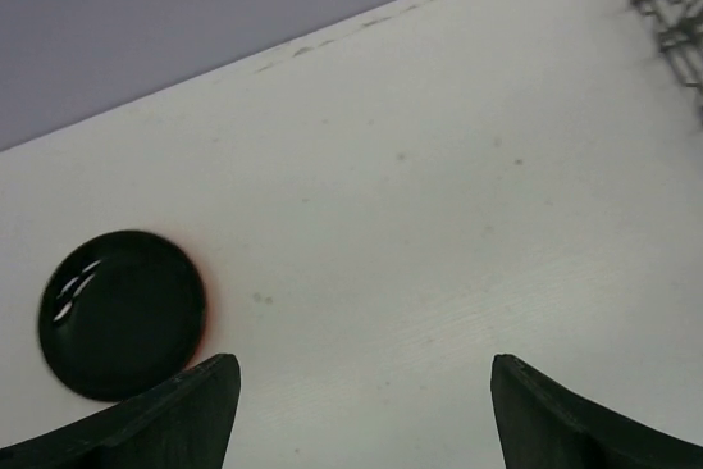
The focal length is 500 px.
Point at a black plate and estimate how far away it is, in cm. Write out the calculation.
Location: (121, 319)
Opposite edges: (44, 352), (199, 274)
Span in pixels = √((199 - 44)² + (352 - 274)²) = 174 px
True span ≈ 14.6 cm
Depth = focal length × true span / span in pixels = 500 × 14.6 / 174 = 42.0 cm
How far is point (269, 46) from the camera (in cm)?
48.5
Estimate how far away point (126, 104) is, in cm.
48.3
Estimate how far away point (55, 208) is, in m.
0.47
